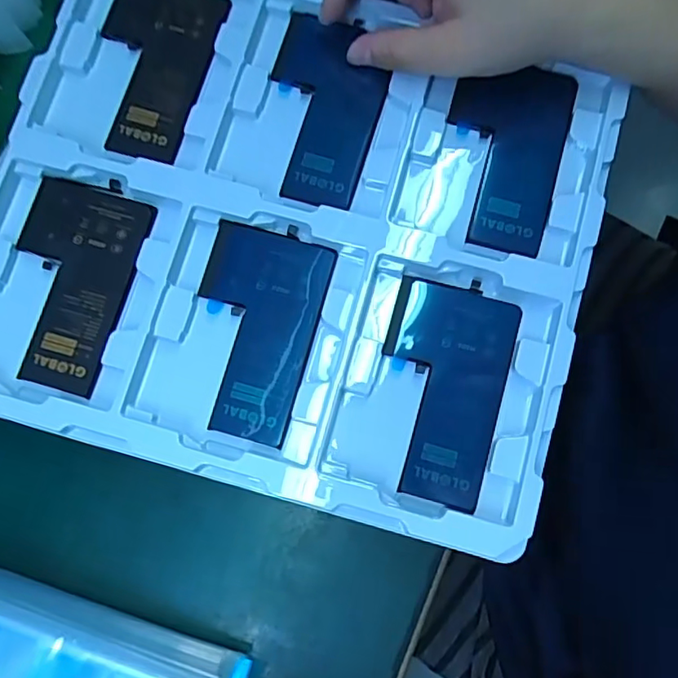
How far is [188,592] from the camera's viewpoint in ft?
0.983

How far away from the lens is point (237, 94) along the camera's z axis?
32.4 centimetres

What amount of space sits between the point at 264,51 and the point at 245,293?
14.2 centimetres

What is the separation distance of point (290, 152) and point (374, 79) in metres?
0.063

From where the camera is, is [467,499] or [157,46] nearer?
[467,499]

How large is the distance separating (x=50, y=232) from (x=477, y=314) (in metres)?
0.234

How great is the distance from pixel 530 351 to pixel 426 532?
10.6 centimetres

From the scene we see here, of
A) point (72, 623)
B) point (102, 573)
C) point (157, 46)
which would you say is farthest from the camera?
point (157, 46)

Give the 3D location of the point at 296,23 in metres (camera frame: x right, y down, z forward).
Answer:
(-0.025, -0.185, 0.344)

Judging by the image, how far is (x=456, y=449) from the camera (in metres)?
0.279

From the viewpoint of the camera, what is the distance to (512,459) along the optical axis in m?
0.275

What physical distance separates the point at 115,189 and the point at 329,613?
0.259 metres

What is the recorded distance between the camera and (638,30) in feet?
0.904

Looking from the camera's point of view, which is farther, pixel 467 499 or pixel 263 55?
pixel 263 55

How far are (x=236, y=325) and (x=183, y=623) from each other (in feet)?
0.532

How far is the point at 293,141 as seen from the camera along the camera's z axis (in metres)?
0.321

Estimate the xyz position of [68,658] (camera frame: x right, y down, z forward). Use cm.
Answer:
(-12.6, 14.9, 25.7)

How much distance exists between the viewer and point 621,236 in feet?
1.622

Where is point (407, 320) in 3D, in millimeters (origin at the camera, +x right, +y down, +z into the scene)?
(36, -9, 296)

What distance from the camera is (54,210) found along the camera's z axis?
0.315 m

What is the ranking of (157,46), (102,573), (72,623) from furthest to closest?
(157,46), (102,573), (72,623)

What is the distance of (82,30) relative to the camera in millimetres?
339
